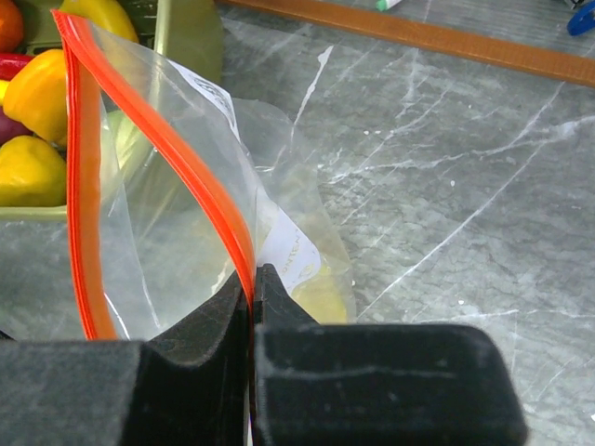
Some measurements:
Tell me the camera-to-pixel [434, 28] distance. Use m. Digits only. 0.380
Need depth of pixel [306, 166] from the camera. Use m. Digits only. 0.402
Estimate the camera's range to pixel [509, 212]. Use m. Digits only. 0.373
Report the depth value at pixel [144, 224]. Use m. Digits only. 0.417
